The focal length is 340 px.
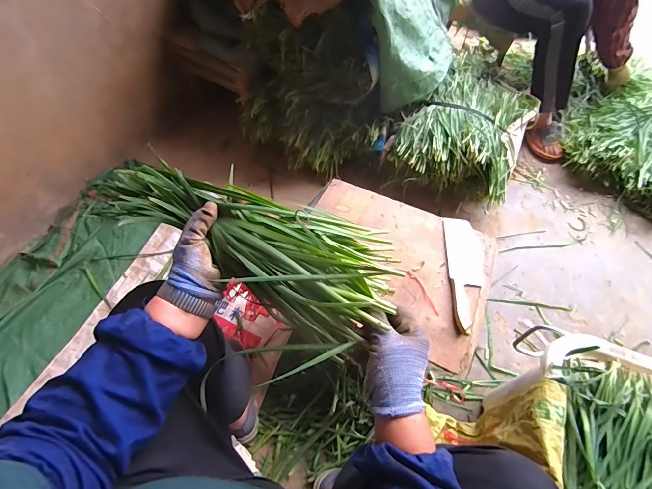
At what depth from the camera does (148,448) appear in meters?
0.395

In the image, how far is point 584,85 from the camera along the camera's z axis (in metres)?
1.543

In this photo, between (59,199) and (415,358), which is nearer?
(415,358)

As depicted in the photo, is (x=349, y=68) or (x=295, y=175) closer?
(x=349, y=68)

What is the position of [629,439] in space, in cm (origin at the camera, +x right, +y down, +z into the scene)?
(43.5, 28.0, 48.4)

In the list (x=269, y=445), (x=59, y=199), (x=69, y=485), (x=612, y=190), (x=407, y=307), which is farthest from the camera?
(x=612, y=190)

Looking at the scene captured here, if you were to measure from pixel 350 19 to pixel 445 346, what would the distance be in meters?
0.906

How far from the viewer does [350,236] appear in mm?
473

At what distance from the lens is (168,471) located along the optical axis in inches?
15.62

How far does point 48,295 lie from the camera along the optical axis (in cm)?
98.7

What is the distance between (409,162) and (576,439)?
0.793 metres

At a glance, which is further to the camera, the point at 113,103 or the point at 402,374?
the point at 113,103

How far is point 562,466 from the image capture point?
481 mm

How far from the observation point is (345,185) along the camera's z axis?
0.896 m

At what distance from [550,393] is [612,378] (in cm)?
10.6

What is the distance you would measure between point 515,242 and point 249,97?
3.358 feet

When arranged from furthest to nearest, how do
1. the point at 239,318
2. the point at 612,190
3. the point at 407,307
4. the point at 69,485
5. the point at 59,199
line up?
the point at 612,190 > the point at 59,199 > the point at 239,318 > the point at 407,307 > the point at 69,485

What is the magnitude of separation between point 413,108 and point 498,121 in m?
0.282

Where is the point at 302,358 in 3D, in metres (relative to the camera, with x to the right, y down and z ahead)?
(-0.065, 0.309, 0.918)

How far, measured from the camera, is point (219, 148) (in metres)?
1.285

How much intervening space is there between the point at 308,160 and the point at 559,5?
986 mm

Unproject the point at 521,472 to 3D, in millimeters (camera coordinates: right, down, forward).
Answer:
(236, 275, 408)

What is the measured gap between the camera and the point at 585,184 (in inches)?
49.06
